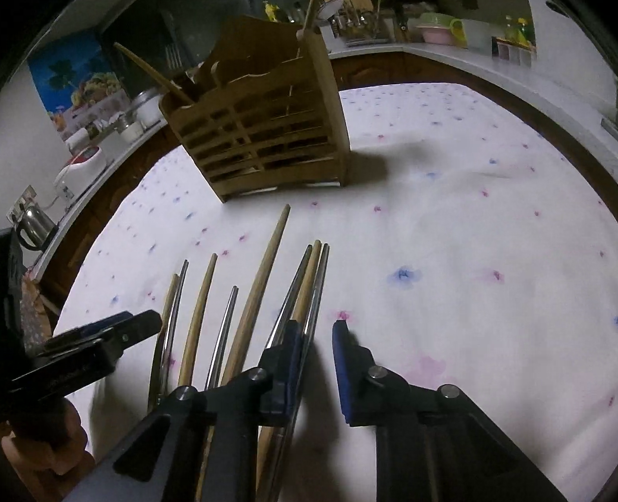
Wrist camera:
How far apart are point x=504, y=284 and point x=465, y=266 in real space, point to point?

About 1.1 in.

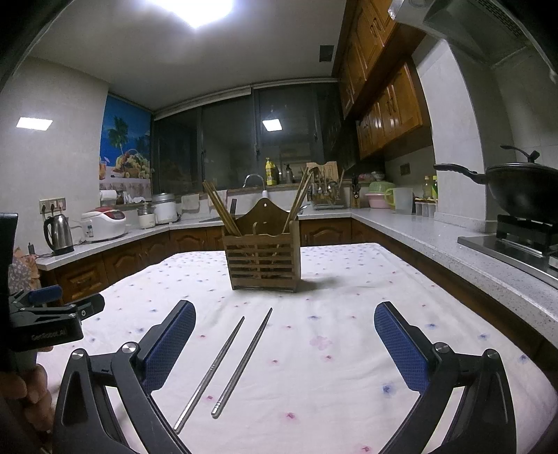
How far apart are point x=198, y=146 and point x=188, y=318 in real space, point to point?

About 99.0 in.

